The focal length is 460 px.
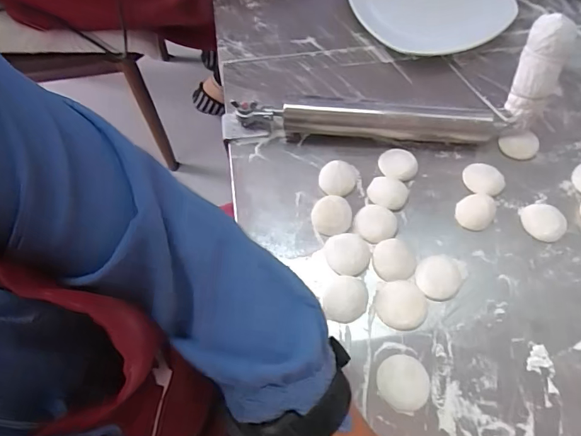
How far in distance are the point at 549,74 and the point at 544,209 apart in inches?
4.83

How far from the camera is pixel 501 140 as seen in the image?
18.14 inches

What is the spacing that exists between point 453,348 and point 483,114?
8.73 inches

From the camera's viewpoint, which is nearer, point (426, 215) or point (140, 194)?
point (140, 194)

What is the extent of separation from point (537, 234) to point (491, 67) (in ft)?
0.66

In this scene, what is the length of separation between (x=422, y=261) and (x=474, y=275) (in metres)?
0.05

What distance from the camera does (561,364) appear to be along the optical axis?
0.39 metres

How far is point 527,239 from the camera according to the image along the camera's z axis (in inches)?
16.70

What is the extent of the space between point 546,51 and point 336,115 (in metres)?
0.19

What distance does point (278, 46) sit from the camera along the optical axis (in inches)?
20.07

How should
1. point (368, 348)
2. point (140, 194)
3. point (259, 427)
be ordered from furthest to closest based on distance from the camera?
point (368, 348) > point (259, 427) > point (140, 194)

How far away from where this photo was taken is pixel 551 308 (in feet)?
1.31

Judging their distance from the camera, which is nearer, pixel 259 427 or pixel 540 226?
pixel 259 427

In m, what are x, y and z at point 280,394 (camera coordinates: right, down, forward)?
(-0.006, 0.109, 0.288)

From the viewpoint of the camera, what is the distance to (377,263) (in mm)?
410

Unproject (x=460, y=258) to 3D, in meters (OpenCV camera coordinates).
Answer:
(0.154, 0.037, 0.418)

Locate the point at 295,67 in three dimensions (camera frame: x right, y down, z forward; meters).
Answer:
(0.005, -0.165, 0.499)

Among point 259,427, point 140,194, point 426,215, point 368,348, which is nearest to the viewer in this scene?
point 140,194

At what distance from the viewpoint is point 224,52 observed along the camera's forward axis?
0.51 m

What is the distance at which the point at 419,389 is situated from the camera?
1.213ft

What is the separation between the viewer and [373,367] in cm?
38.6

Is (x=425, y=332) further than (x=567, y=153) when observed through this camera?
No

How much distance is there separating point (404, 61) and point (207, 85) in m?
0.63
